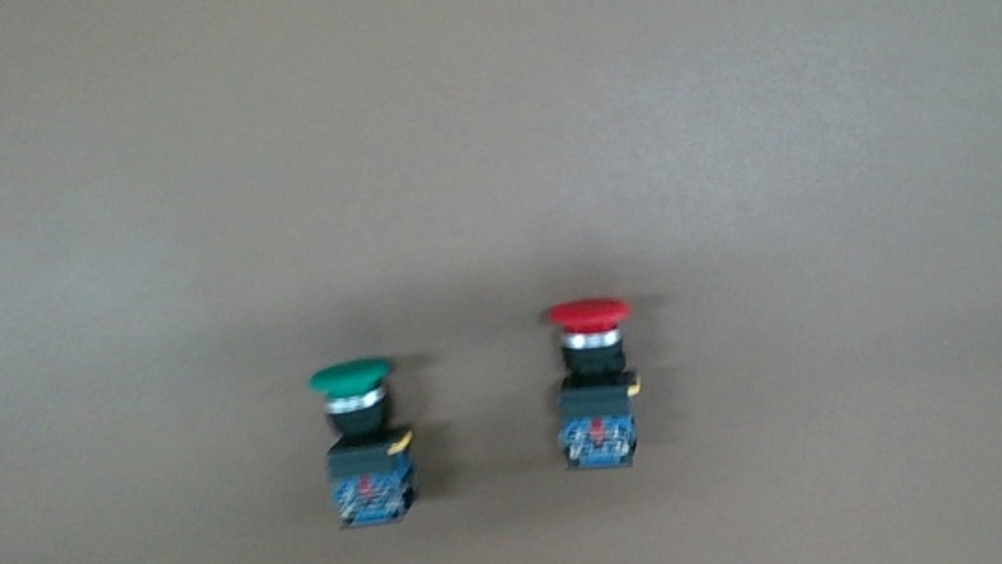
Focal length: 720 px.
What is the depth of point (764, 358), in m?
0.370
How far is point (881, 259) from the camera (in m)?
0.359
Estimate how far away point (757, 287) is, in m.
0.364
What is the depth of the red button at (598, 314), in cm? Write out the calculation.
Real size ~ 3.7 cm
Endpoints: (552, 321), (628, 311)
Apparent size = sqrt((628 - 552)**2 + (321 - 311)**2) = 77 px
Depth = focal length * real size / apparent size = 720 * 3.7 / 77 = 34.6 cm
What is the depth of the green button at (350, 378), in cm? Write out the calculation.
Real size ~ 3.8 cm
Endpoints: (312, 388), (390, 369)
Apparent size = sqrt((390 - 312)**2 + (388 - 369)**2) = 80 px
Depth = focal length * real size / apparent size = 720 * 3.8 / 80 = 34.2 cm
